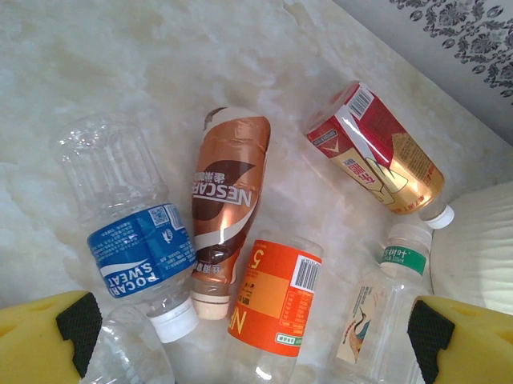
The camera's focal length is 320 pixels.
The physical width of the bottle at pixel (141,248) comes out to six centimetres.
From the lens, the bottle at pixel (141,248) is about twenty centimetres away.
End to end, the bottle at pixel (141,248) spans about seventeen centimetres.
